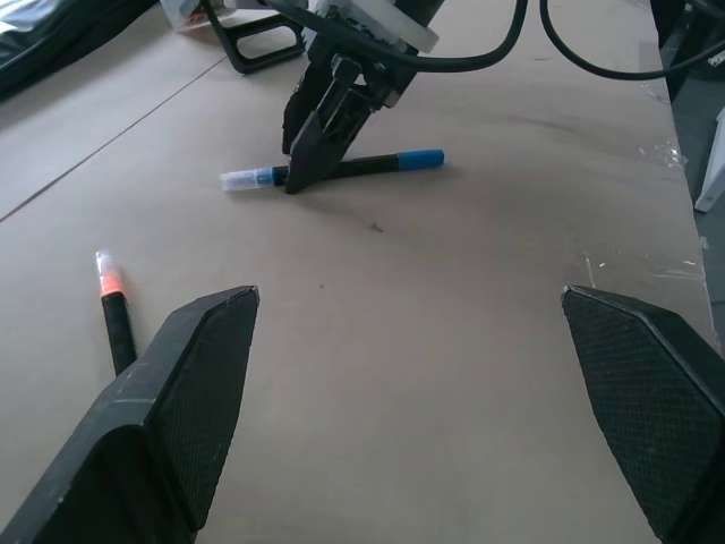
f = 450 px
Q: Is the spot at pixel (x=627, y=33) or is the spot at pixel (x=512, y=132) the farther one from the camera?
A: the spot at pixel (x=627, y=33)
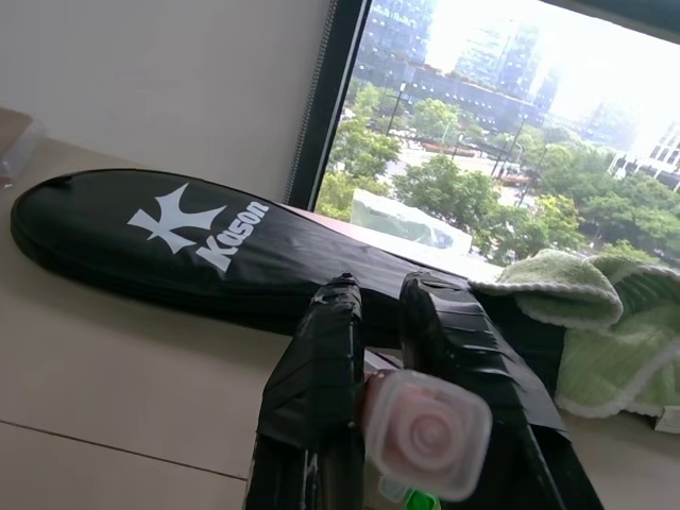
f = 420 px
Q: Is the spot at pixel (x=216, y=45) or is the spot at pixel (x=395, y=85) the farther one from the camera?
A: the spot at pixel (x=395, y=85)
